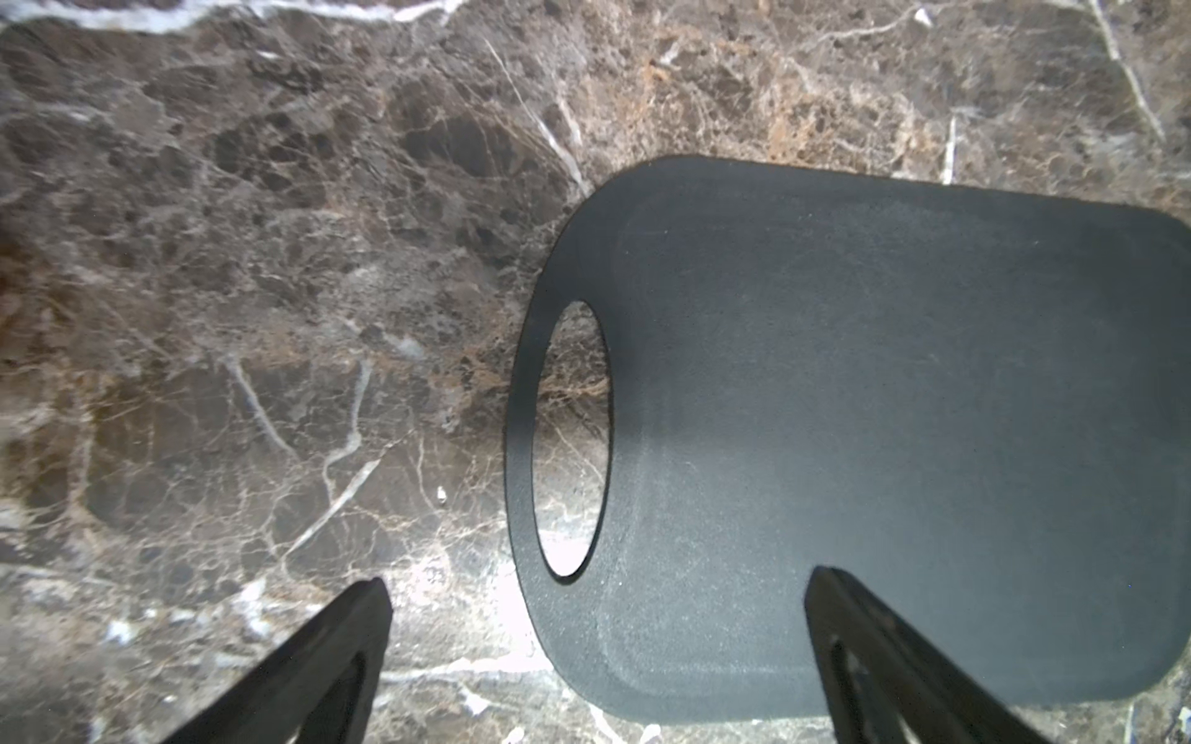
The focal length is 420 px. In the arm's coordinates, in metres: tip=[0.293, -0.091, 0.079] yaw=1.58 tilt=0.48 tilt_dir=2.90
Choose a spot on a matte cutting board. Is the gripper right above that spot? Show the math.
Matte cutting board: at (899, 363)
Going straight down, the gripper lands at: (563, 499)
Error right in the picture ≈ 0.142 m
Error up in the picture ≈ 0.049 m
Picture right, in the arm's axes = (cos(yaw), sin(yaw)) = (cos(1.58), sin(1.58)) = (-0.009, 1.000)
Picture up, in the arm's axes = (-sin(yaw), cos(yaw)) = (-1.000, -0.009)
Move = error right · picture right + error up · picture up = 0.142 · (-0.009, 1.000) + 0.049 · (-1.000, -0.009) = (-0.050, 0.142) m
Goal = tip + move = (0.293, -0.091) + (-0.050, 0.142) = (0.243, 0.051) m
Distance to move = √((-0.050)² + 0.142²) = 0.151 m
Lined up (within 0.02 m)? 0.151 ≥ 0.02, so no
